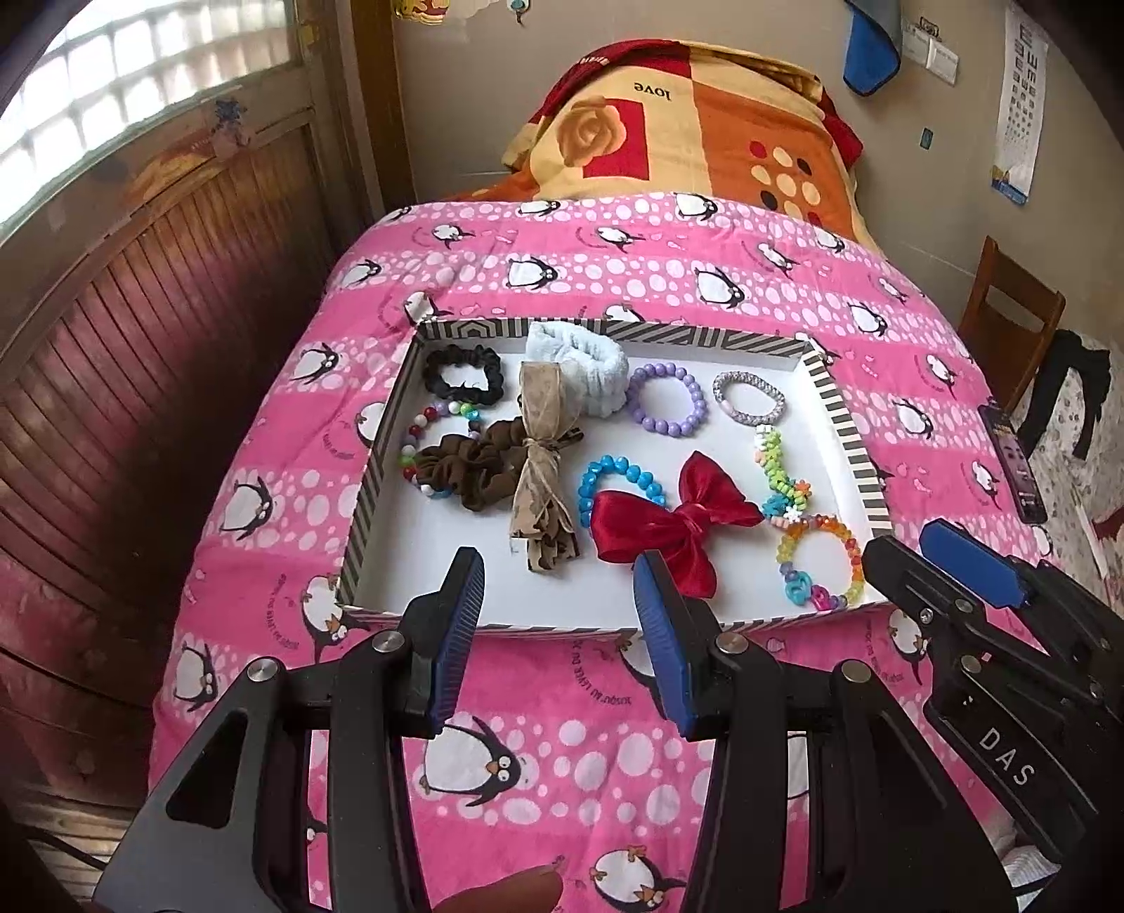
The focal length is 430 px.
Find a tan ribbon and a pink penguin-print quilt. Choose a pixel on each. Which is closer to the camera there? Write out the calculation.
Tan ribbon: at (540, 515), depth ~ 22.9 cm
Pink penguin-print quilt: at (560, 762), depth ~ 18.2 cm
Compare the depths: 18.2 < 22.9
Closer: pink penguin-print quilt
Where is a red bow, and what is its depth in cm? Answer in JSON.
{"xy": [630, 524], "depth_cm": 23.8}
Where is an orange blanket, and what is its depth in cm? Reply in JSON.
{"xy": [641, 115], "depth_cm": 45.4}
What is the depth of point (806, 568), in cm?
24.0
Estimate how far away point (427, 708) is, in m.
0.06
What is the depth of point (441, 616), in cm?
8.6
